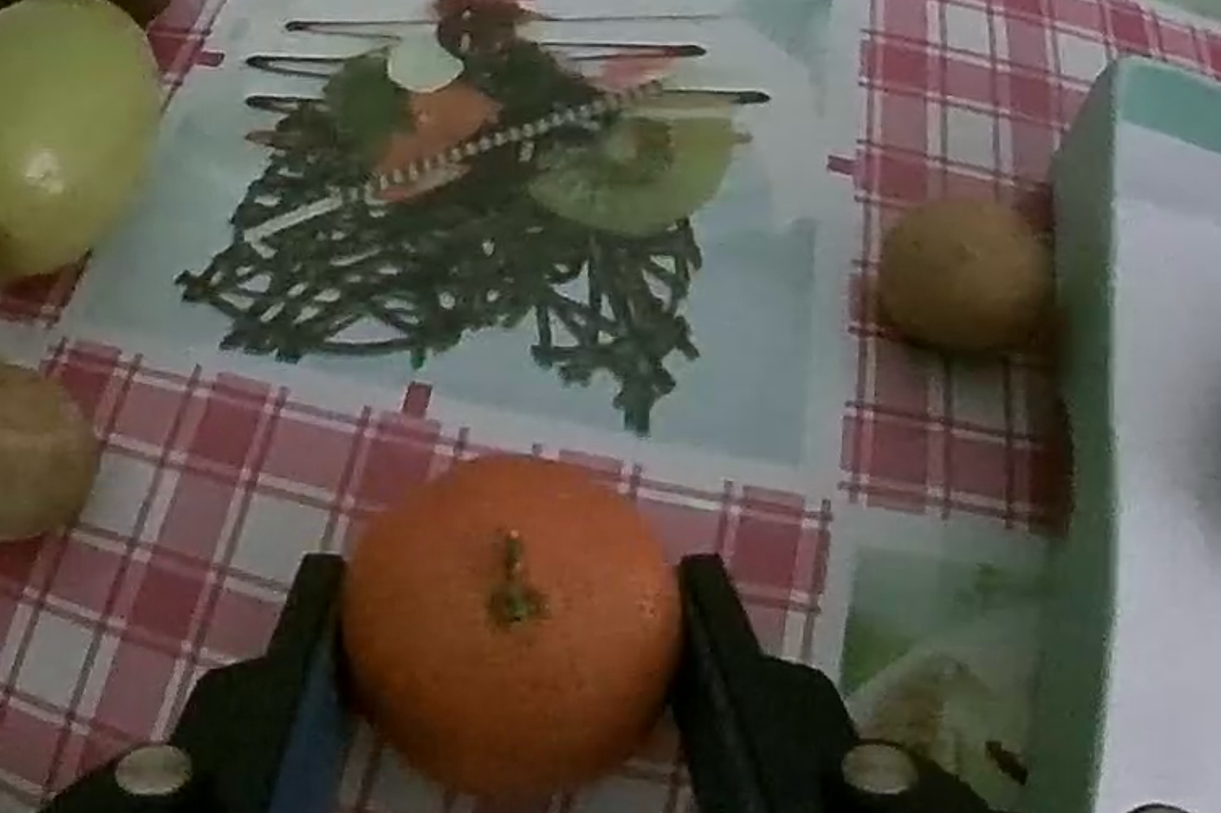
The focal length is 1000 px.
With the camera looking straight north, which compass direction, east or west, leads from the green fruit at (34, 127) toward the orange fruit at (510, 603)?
east

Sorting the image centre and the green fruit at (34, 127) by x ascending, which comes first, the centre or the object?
the object

